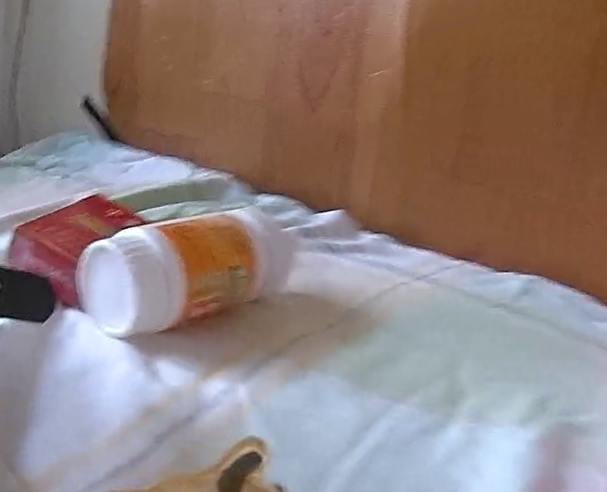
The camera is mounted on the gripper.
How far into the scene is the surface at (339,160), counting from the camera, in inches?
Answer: 20.8 in
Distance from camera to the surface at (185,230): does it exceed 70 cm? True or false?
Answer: False
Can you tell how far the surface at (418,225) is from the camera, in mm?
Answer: 505 mm
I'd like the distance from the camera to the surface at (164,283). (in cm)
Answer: 26.0 cm
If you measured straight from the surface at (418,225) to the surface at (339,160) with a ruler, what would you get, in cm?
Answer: 8.8 cm
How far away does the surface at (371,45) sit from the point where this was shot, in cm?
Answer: 48.5 cm
